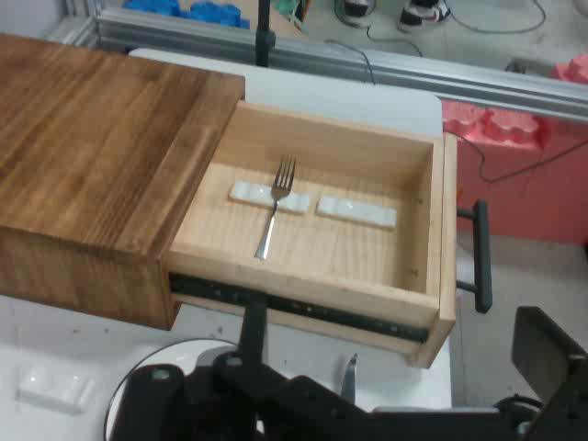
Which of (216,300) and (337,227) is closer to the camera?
(216,300)

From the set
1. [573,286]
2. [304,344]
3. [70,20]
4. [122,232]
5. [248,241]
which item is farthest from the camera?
[573,286]

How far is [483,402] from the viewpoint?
4.479 feet

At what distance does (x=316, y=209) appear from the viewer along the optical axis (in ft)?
2.571

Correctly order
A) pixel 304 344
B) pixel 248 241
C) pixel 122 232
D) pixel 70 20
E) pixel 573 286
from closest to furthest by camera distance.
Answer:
pixel 122 232 < pixel 304 344 < pixel 248 241 < pixel 70 20 < pixel 573 286

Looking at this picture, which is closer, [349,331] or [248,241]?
[349,331]

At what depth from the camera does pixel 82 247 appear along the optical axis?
0.573m

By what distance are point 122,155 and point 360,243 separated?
324 millimetres

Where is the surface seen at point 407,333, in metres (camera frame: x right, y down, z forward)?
(0.126, 0.127, 0.621)

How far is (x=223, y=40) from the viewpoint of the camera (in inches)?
44.80

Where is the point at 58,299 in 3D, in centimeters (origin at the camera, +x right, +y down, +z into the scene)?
(-27.7, 9.3, 65.7)

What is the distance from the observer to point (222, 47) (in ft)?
3.764

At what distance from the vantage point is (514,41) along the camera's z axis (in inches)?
97.58

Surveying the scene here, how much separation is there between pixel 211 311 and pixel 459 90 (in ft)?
2.413

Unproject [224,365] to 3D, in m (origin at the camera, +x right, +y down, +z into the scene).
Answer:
(-0.016, 0.034, 0.129)

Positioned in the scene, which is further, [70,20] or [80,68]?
[70,20]

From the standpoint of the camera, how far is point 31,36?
3.435ft

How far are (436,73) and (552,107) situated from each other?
0.246 metres

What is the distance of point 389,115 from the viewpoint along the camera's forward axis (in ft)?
3.185

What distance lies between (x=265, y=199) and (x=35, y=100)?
12.71 inches

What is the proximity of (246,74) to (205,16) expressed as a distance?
485 millimetres

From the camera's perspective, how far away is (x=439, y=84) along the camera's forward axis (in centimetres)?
112.8

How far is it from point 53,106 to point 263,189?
0.958 ft
